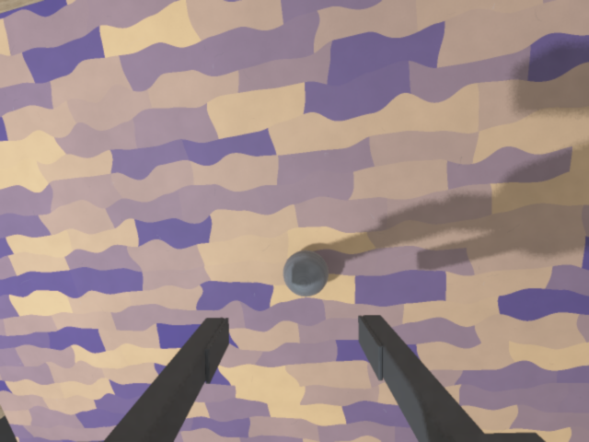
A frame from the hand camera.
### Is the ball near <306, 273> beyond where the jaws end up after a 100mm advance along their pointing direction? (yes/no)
No

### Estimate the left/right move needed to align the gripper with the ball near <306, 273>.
10mm to the right, roughly.

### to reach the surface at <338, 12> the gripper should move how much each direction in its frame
It's 34mm to the right, 217mm up and 50mm forward.

